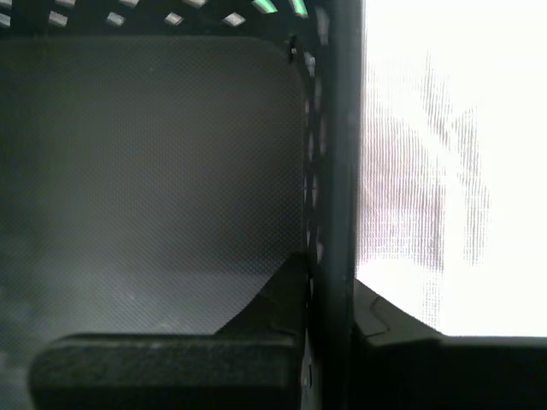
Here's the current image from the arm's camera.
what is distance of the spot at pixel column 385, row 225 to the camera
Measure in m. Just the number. 0.116
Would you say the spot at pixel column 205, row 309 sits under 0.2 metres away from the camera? Yes
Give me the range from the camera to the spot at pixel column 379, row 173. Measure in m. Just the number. 0.115
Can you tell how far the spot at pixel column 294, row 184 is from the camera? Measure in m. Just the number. 0.114
